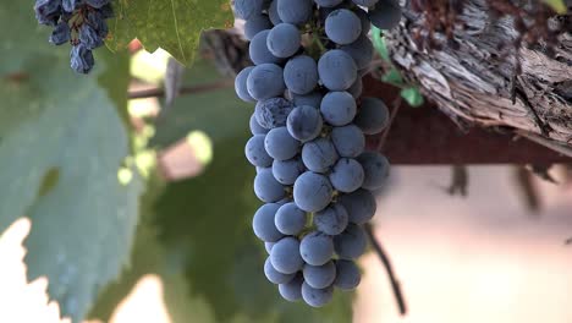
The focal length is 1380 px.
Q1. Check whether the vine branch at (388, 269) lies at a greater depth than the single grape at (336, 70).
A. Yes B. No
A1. A

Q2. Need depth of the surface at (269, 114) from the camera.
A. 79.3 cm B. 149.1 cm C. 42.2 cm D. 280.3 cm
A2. C

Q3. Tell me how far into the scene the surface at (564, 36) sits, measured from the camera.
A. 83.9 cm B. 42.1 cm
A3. B

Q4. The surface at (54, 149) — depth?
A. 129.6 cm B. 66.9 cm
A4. B

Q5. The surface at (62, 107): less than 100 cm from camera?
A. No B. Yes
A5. B

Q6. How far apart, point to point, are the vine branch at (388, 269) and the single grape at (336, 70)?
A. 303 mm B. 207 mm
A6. B

